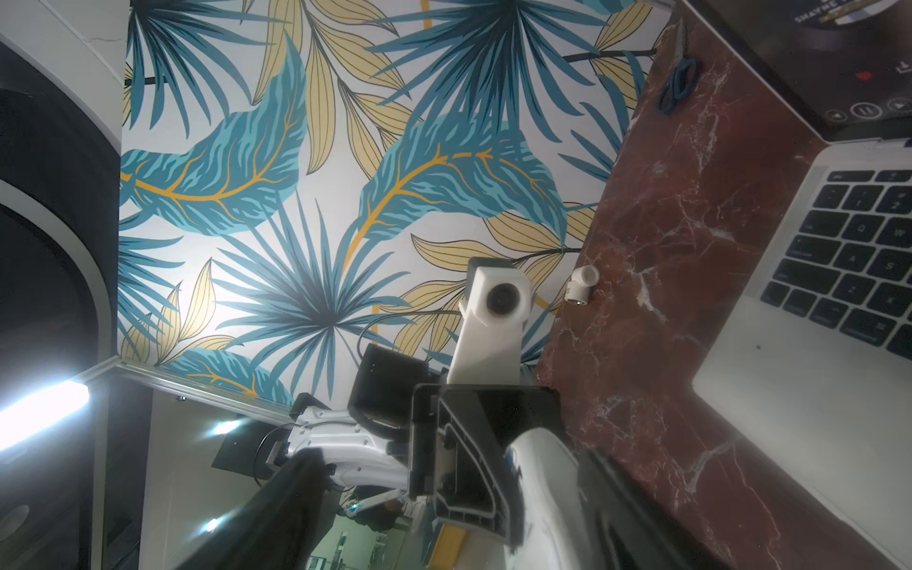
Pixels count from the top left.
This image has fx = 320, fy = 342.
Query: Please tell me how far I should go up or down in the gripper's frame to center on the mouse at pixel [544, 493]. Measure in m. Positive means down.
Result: 0.023
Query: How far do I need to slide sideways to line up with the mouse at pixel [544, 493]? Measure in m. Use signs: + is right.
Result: 0.033
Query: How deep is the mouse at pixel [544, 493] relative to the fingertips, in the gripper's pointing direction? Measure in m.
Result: 0.006
